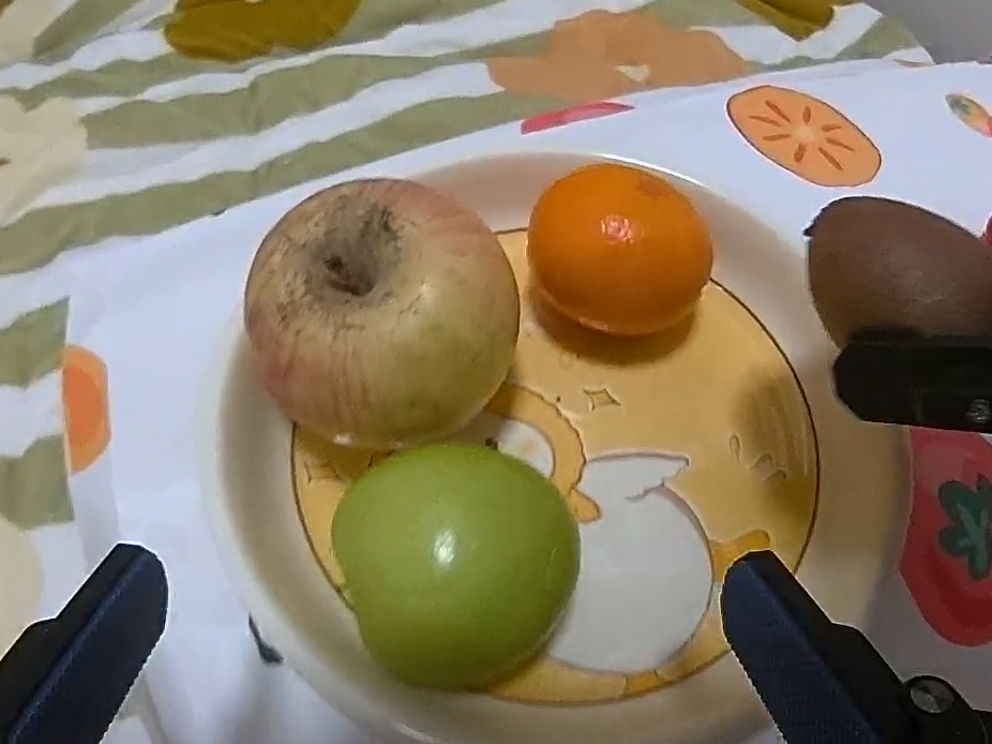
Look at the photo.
<question>Placing a thin print of this photo face down on a lightbox and looking down through the paper, which side would the plate located at (697, 445) appear on: right or left?</question>
<answer>left</answer>
<question>Reading the photo row by row from the bottom, which of the green apple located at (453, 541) or the orange located at (620, 251) would you reach first?</question>
<answer>the green apple</answer>
<question>If the green apple is handed over to where the orange located at (620, 251) sits, which way does it travel in the image, left or right?</question>
<answer>right</answer>
<question>Which side of the orange located at (620, 251), right or left in the camera view, faces away from the green apple?</question>
<answer>right</answer>
<question>If the two vertical halves of the frame changed places, would the part of the plate located at (697, 445) be found to the right of the centre line?</question>
<answer>no</answer>
